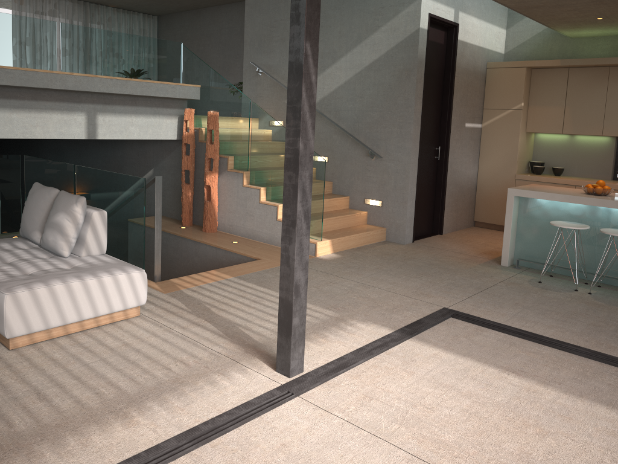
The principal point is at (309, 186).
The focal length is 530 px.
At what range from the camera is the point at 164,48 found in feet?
23.5

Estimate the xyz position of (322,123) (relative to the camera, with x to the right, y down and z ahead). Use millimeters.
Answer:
(199, -931, 7809)

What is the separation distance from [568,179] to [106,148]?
7.40m

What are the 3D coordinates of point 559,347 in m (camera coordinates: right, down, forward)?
(1.82, 1.16, 3.88)

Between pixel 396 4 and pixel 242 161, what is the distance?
2.84 m

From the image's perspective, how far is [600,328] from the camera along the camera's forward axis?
14.1 ft

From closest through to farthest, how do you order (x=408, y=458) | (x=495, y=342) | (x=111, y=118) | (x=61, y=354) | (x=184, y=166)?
(x=408, y=458) → (x=61, y=354) → (x=495, y=342) → (x=111, y=118) → (x=184, y=166)

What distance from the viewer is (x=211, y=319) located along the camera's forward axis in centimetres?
411

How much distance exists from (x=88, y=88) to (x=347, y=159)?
347 centimetres

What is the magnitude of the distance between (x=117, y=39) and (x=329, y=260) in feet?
12.4

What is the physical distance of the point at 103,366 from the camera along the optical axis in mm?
3264

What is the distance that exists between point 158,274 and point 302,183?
101 inches

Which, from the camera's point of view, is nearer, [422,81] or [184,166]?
[422,81]

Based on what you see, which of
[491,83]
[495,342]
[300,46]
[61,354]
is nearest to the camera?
[300,46]

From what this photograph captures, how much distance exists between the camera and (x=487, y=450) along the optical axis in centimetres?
262

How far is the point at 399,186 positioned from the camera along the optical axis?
6993mm

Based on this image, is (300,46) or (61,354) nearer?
(300,46)

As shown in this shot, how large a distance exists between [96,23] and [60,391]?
12825mm

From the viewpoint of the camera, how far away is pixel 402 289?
16.7 ft

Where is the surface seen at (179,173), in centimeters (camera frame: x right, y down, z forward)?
(-191, -20, 786)

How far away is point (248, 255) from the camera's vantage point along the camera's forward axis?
20.0 ft

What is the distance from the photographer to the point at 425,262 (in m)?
6.13

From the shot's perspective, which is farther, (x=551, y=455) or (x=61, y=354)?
(x=61, y=354)
